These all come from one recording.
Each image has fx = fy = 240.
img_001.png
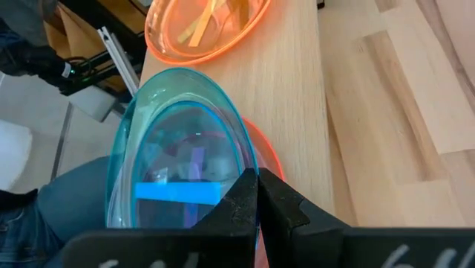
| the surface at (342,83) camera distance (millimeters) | 322 |
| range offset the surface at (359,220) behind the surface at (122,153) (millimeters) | 86 |
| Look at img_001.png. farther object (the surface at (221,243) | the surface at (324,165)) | surface at (324,165) |
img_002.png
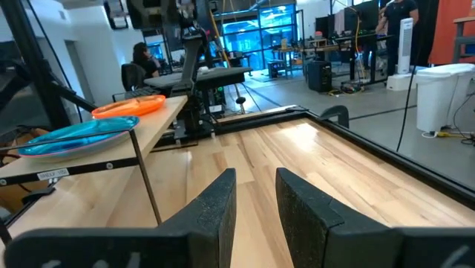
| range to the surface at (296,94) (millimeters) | 4572 |
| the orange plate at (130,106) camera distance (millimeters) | 529 |
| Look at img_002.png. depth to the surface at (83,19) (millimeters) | 3741 |
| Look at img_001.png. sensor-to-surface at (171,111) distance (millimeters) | 170 |
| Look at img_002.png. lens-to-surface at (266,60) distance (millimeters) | 5201 |
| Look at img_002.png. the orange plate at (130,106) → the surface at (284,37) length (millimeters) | 5037 |
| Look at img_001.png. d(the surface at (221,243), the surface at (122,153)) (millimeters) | 165 |
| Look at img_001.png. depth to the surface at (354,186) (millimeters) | 277 |
